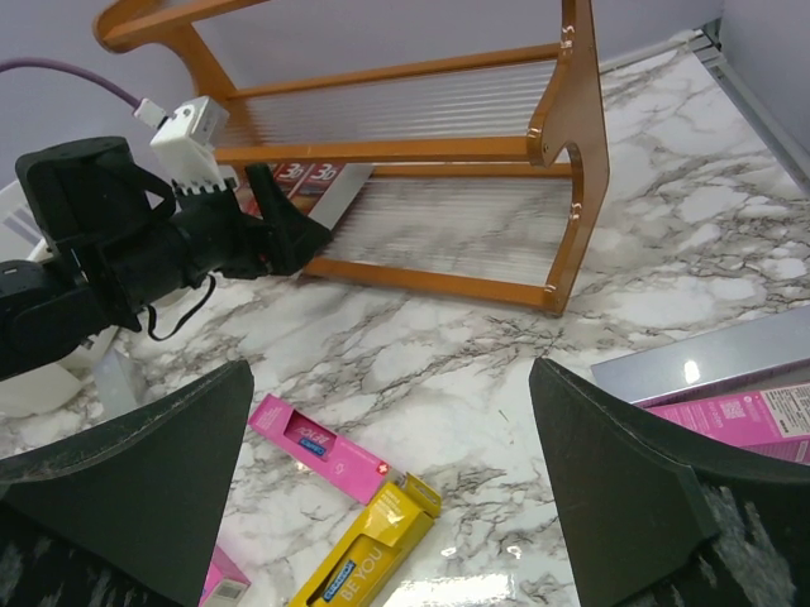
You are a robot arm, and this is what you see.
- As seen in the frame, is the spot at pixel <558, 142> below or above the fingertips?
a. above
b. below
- a
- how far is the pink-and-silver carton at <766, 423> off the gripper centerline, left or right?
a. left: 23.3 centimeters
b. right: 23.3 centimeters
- b
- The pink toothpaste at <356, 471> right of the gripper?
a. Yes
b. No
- b
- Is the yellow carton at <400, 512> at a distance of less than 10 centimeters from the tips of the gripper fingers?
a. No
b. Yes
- a
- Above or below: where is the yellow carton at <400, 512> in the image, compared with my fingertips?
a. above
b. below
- b
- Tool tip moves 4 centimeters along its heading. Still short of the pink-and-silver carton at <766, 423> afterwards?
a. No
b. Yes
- b
